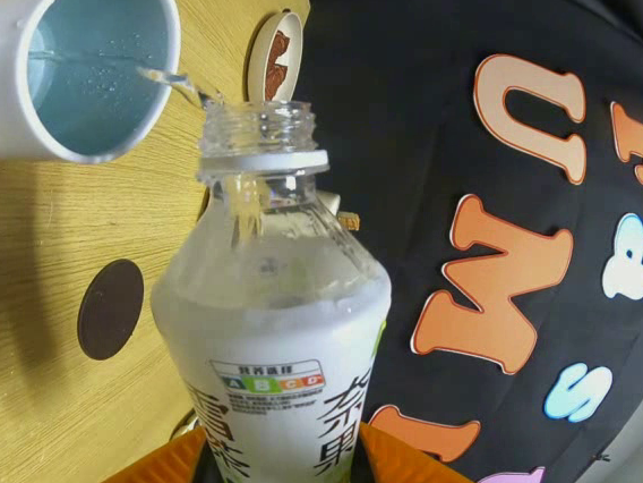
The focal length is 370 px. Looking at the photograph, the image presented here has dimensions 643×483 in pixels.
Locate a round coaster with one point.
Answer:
(276,57)

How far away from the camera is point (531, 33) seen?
0.68 metres

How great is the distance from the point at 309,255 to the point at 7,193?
0.667 feet

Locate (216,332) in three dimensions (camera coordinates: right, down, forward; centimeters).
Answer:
(-2.1, 2.1, 7.1)

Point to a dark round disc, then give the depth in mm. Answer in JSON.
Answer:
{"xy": [111, 307], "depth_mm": 312}

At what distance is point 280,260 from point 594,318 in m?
0.94

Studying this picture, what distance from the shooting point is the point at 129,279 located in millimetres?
338

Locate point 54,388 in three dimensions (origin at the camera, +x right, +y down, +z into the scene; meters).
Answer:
(-0.224, 0.138, 0.230)

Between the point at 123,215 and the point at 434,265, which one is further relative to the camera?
the point at 434,265

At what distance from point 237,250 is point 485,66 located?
864mm

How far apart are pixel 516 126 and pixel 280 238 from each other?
810 millimetres

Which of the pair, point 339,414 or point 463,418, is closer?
point 339,414

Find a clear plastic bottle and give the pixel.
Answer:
(273, 324)

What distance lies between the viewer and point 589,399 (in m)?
0.72

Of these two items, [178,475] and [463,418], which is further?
[463,418]

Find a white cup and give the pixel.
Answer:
(40,70)

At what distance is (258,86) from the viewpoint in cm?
47.1

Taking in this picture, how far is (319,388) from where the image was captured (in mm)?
79

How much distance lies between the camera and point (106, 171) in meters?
0.26

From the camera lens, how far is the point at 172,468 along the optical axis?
9.3 cm

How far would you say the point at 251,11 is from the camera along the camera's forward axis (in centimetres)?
42.4
